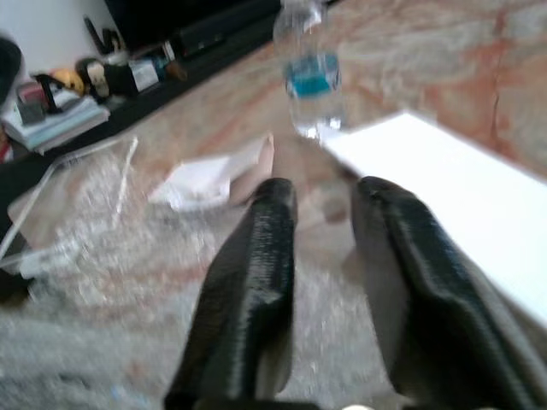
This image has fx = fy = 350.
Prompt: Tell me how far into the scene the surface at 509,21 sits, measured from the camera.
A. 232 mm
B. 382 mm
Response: B

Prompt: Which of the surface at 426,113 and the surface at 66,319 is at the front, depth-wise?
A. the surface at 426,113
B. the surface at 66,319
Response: B

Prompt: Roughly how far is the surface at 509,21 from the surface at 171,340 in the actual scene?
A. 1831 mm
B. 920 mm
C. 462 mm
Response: C

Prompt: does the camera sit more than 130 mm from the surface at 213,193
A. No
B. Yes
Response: B

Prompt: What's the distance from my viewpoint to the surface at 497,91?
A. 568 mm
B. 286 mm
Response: B

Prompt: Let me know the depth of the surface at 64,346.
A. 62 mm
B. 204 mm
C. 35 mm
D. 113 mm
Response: B

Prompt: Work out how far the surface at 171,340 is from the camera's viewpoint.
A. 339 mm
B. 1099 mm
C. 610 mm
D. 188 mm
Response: D

